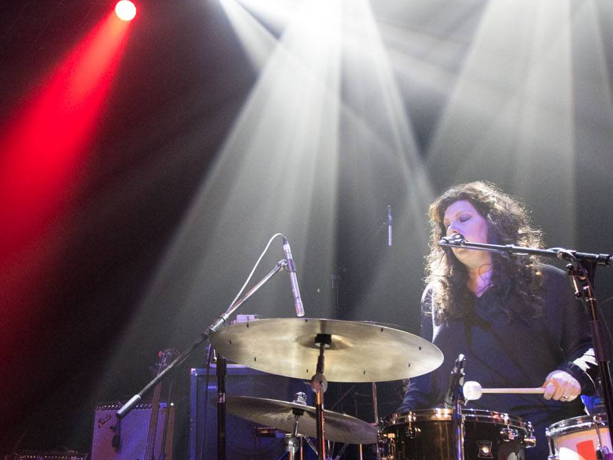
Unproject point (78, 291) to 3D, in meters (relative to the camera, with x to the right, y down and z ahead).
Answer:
(-2.99, 0.80, 8.26)

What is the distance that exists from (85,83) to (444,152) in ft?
13.5

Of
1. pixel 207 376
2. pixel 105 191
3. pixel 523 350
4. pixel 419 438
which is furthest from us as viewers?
pixel 105 191

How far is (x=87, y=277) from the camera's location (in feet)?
27.2

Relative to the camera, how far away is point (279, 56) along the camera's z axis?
7.77m

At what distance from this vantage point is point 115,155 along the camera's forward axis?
8119 mm

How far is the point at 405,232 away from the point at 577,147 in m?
1.87

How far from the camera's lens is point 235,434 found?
5176 millimetres

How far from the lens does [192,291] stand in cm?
838

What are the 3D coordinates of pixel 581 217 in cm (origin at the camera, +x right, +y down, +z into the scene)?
(245, -10, 642)

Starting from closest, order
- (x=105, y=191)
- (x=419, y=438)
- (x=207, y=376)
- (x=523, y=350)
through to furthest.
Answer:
1. (x=419, y=438)
2. (x=523, y=350)
3. (x=207, y=376)
4. (x=105, y=191)

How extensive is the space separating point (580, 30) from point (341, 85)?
8.06 ft

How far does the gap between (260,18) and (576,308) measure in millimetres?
5187

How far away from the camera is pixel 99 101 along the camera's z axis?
7.63m

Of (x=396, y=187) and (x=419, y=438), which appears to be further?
(x=396, y=187)

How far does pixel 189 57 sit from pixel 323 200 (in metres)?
2.31

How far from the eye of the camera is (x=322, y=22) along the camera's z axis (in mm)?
7518

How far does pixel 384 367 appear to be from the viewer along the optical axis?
2774 mm

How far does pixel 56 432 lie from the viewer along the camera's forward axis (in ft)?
26.6

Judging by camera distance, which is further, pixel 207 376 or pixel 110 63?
pixel 110 63

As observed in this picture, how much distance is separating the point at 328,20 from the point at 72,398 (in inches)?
221

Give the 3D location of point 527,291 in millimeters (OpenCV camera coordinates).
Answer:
(1082, 317, 3468)

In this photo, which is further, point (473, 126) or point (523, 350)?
point (473, 126)
